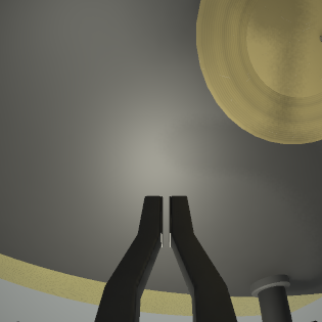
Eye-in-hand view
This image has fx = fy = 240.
Question: How far from the camera would you say the plate near [288, 56] is, in centimeters?
Answer: ~15.4 cm.

Question: depth from camera for pixel [216, 138]
(Unit: centimeters)
Answer: ~21.0 cm.

Question: Which object, pixel [17, 146] or pixel [197, 204], has more distance to the camera?
Answer: Pixel [197, 204].

Question: At what distance from the camera does pixel [295, 151] appear, in centimeters?
Answer: ~21.5 cm.

